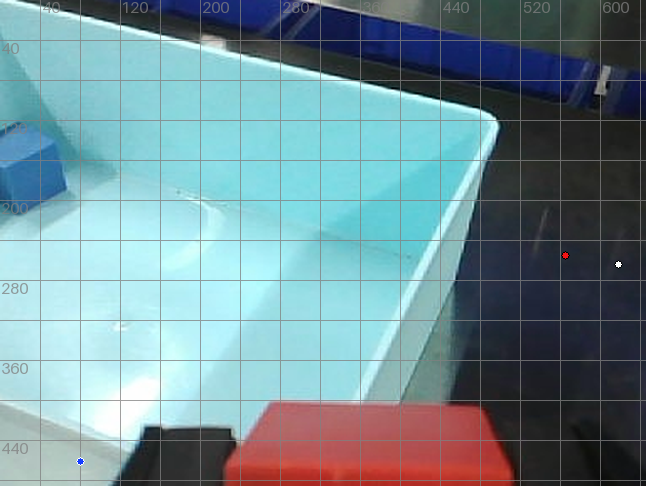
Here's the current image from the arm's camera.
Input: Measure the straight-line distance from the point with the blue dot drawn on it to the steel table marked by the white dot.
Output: 32.4 centimeters.
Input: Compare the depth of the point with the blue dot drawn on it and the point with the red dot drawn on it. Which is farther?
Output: The point with the red dot drawn on it.
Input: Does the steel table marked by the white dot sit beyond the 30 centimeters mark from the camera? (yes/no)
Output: Yes.
